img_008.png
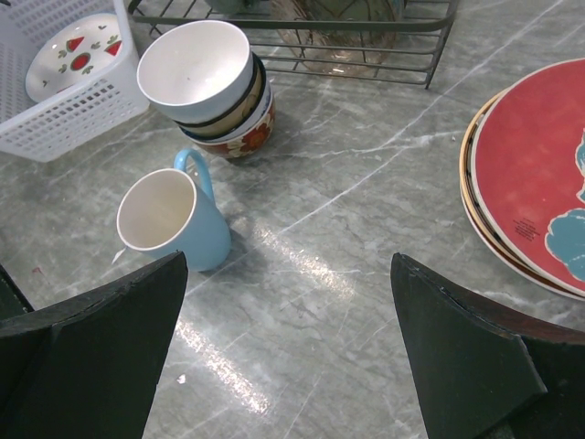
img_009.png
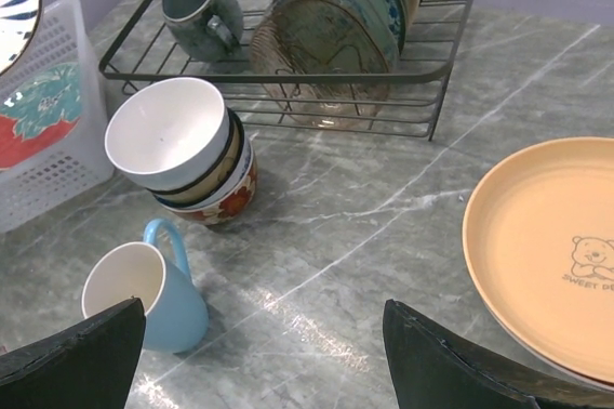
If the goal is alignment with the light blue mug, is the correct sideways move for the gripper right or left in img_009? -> left
